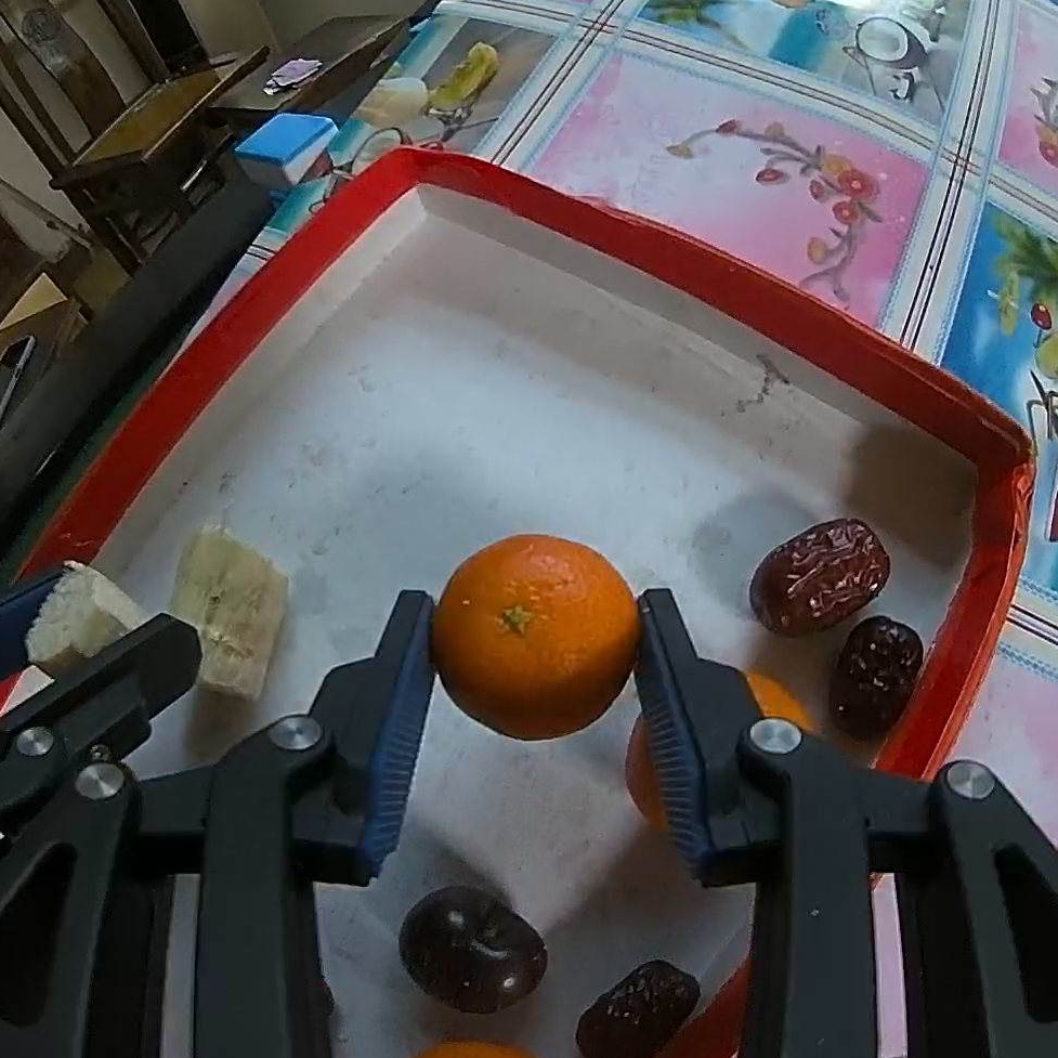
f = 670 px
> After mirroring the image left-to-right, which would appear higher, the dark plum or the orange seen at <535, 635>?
the orange
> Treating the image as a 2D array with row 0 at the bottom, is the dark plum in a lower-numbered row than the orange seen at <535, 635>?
yes
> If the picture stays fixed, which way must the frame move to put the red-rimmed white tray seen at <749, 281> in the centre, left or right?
right
